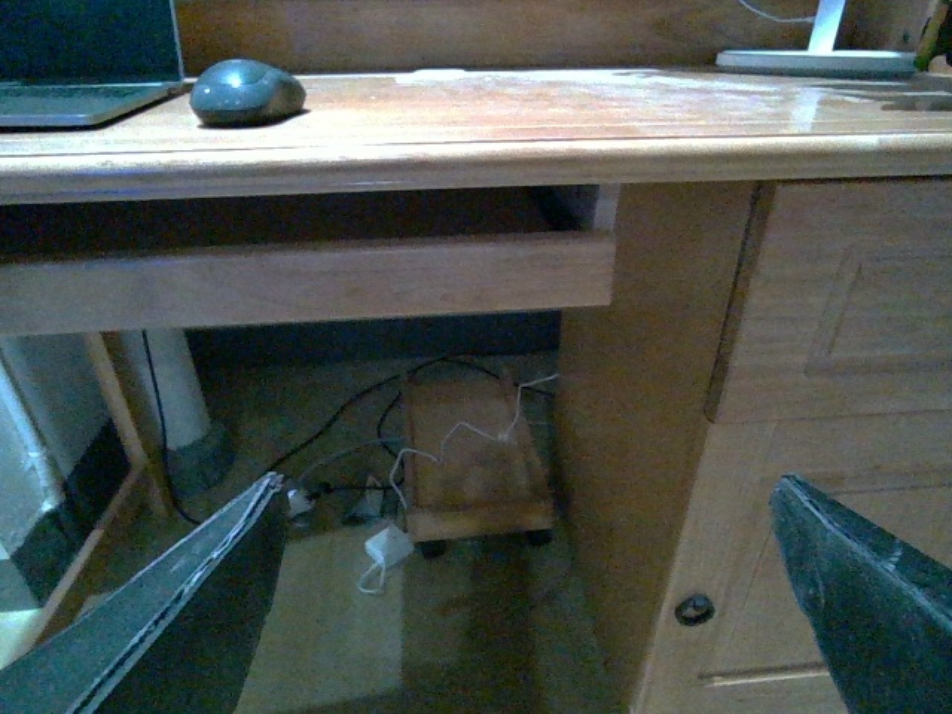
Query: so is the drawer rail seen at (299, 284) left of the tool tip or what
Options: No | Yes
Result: Yes
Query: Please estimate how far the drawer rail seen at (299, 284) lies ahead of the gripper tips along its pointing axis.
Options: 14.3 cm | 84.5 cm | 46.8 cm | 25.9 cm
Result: 25.9 cm
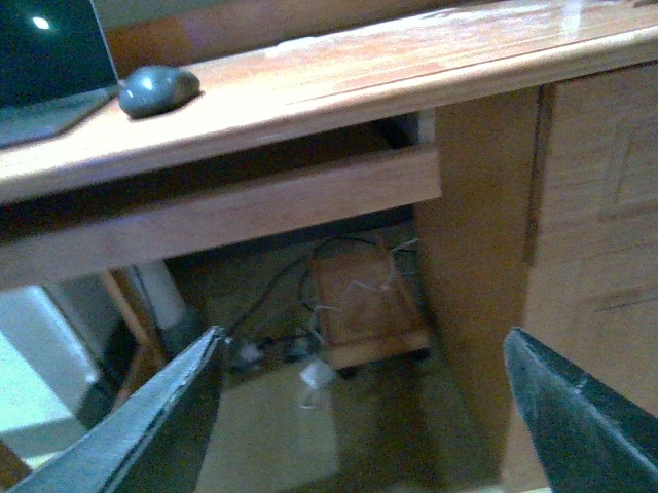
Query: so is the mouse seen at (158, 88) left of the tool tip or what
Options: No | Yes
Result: Yes
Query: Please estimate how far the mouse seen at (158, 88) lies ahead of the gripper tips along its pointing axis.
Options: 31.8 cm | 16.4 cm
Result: 31.8 cm
